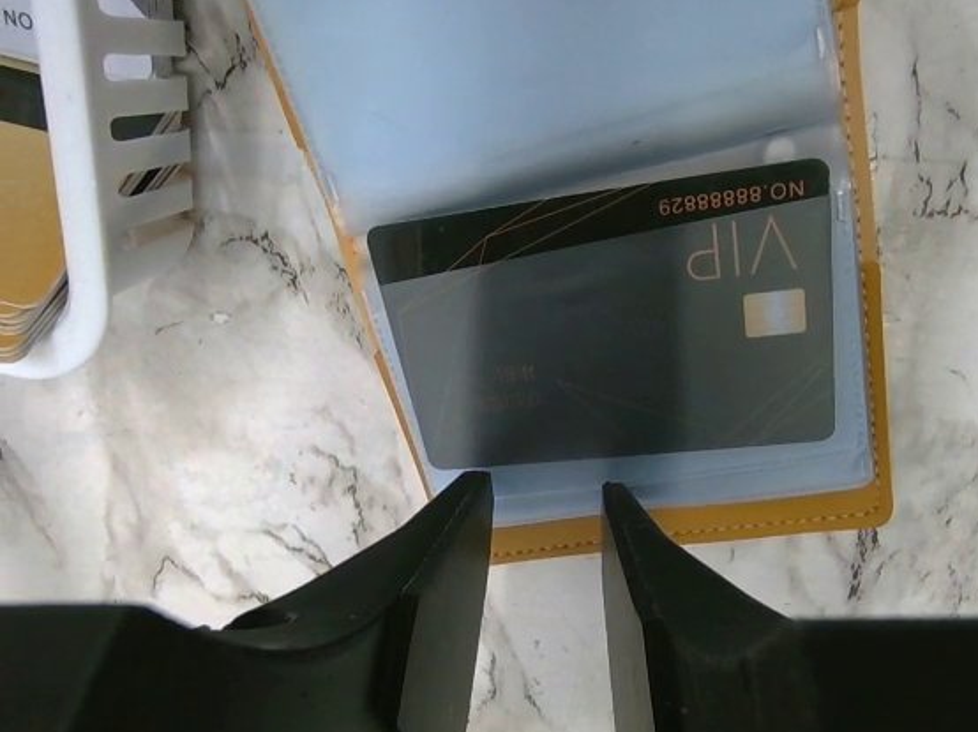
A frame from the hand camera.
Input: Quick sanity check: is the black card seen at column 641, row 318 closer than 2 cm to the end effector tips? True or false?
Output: false
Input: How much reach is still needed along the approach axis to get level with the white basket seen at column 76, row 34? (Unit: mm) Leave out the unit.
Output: 21
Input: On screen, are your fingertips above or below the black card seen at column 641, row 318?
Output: below
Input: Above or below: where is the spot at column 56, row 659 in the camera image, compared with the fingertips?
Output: below
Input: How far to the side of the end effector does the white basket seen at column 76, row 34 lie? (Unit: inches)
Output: 2.5 left
